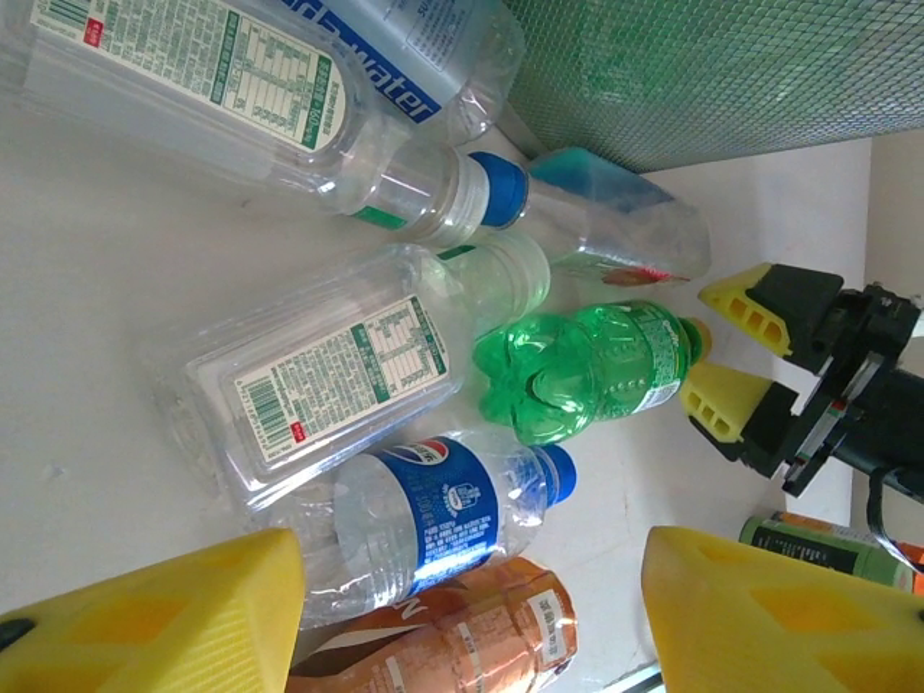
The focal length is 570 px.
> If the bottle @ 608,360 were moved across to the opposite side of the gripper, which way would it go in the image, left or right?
left
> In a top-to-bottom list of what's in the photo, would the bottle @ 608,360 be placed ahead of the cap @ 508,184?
no
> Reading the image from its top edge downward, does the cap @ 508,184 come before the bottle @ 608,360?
yes
